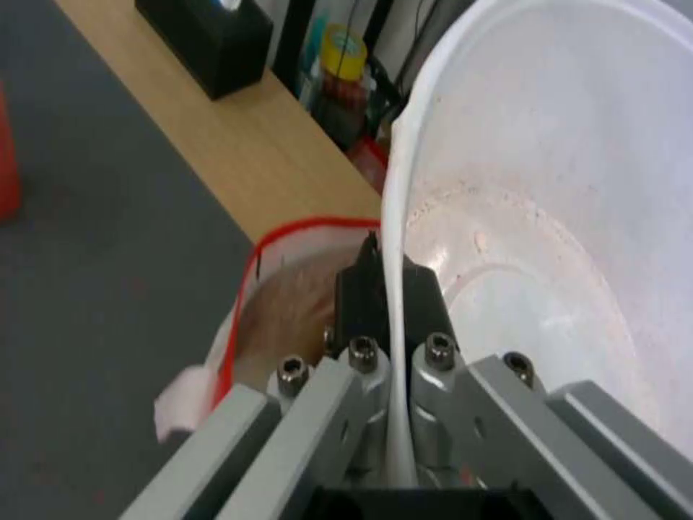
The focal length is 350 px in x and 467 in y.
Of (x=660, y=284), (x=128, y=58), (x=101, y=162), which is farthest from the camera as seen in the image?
(x=128, y=58)

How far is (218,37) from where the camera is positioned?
21.10 inches

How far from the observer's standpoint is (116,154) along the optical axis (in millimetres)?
477

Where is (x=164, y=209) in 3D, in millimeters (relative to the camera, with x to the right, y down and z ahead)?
(-249, -50, 478)

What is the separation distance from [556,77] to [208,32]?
0.515m

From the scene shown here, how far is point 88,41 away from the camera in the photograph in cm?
52.5

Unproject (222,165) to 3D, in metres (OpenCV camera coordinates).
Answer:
(-0.197, -0.111, 0.555)

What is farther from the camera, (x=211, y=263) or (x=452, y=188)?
(x=211, y=263)

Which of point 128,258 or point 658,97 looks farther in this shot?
point 128,258

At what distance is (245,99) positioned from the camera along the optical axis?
64.0cm

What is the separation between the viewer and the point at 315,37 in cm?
92.0

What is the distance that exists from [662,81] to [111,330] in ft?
1.604

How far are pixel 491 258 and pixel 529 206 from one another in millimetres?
36

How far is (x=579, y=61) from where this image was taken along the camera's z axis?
0.169m

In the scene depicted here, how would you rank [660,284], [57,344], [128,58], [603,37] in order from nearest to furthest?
1. [603,37]
2. [660,284]
3. [57,344]
4. [128,58]

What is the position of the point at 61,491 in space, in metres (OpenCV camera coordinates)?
(-0.267, 0.164, 0.325)

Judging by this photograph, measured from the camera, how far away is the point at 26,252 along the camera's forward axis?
0.385 m

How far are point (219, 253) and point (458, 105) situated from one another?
15.69 inches

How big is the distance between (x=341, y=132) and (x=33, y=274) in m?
0.707

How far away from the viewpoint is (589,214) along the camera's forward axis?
202mm

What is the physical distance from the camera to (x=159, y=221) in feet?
1.535

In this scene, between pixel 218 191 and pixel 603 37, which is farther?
pixel 218 191

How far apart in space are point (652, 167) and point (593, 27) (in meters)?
0.067
